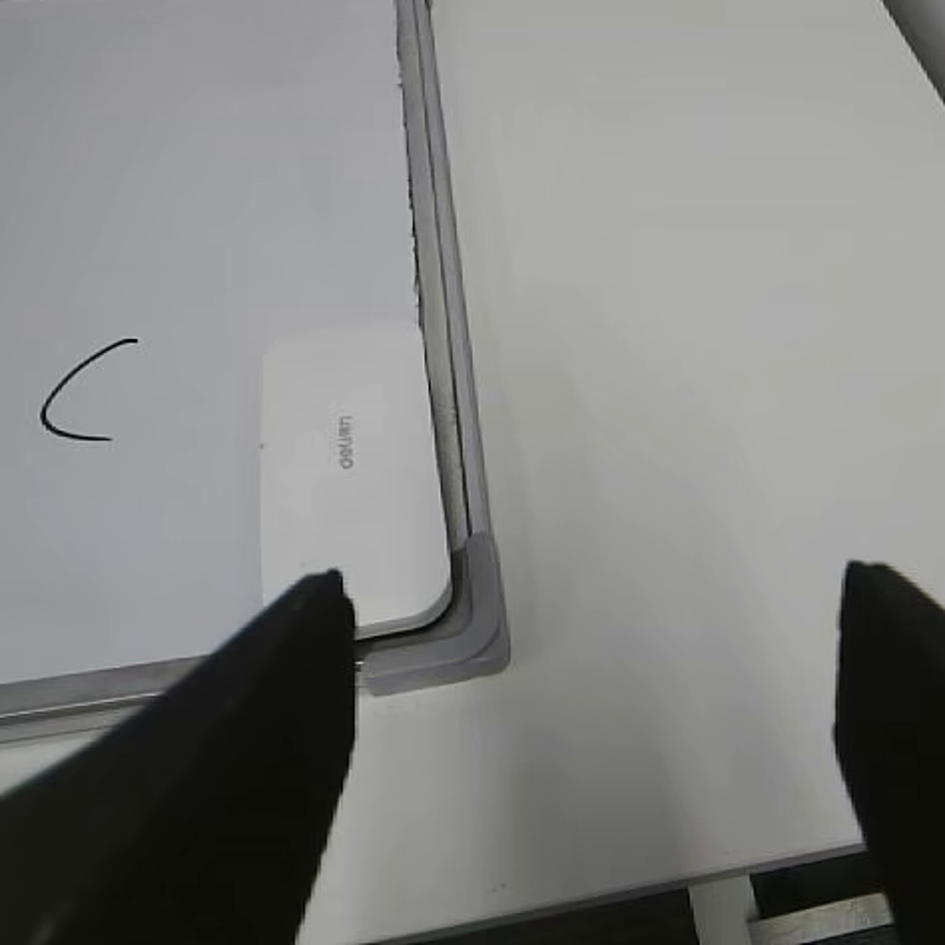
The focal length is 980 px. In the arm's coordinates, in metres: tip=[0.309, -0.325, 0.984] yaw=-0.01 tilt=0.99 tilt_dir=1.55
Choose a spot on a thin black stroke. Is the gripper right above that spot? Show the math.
Thin black stroke: at (116, 345)
Going straight down, the gripper lands at: (574, 885)
Gap right in the image: about -0.192 m
Gap up in the image: about 0.212 m
Image right, in the arm's axes = (cos(yaw), sin(yaw)) = (cos(-0.01), sin(-0.01)) = (1.000, -0.010)
Image up, in the arm's axes = (-sin(yaw), cos(yaw)) = (0.010, 1.000)
Move = gap right * image right + gap up * image up = -0.192 * (1.000, -0.010) + 0.212 * (0.010, 1.000) = (-0.190, 0.214) m
Goal = tip + move = (0.309, -0.325) + (-0.190, 0.214) = (0.119, -0.111) m
Distance to move = sqrt((-0.190)^2 + 0.214^2) = 0.286 m
Lined up (within 0.02 m)? 0.286 >= 0.02, so no
